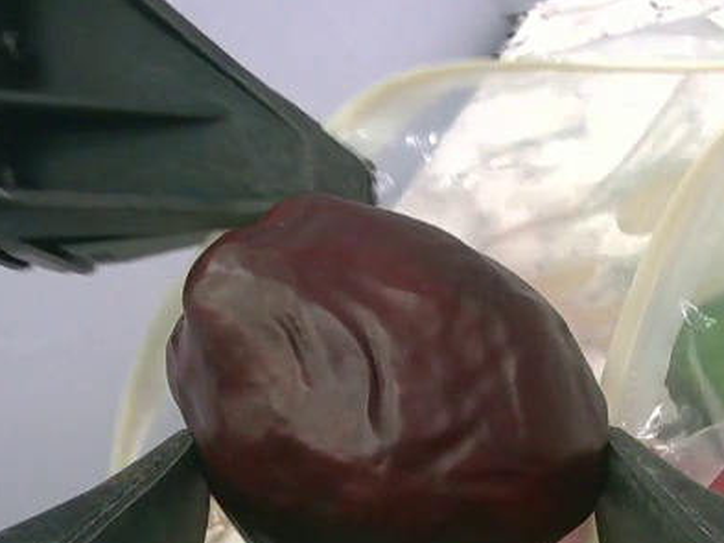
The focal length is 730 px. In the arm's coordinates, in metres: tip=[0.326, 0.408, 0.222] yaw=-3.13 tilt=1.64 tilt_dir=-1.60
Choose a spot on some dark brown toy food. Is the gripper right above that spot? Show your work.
Dark brown toy food: pixel (391, 405)
Going straight down, the gripper lands at: (406, 449)
Offset right in the picture ≈ 0.020 m (as if seen from straight overhead; perspective puts the point's pixel left of the landing spot)
Offset up in the picture ≈ -0.018 m (as if seen from straight overhead; perspective puts the point's pixel above the landing spot)
Picture right, in the arm's axes = (cos(yaw), sin(yaw)) = (cos(-3.13), sin(-3.13)) = (-1.000, -0.012)
Picture up, in the arm's axes = (-sin(yaw), cos(yaw)) = (0.012, -1.000)
Move = offset right · picture right + offset up · picture up = 0.020 · (-1.000, -0.012) + (-0.018) · (0.012, -1.000) = (-0.020, 0.018) m
Goal = tip + move = (0.326, 0.408) + (-0.020, 0.018) = (0.306, 0.426) m
Length of the move = √((-0.020)² + 0.018²) = 0.027 m
Lined up (within 0.02 m)? 0.027 ≥ 0.02, so no
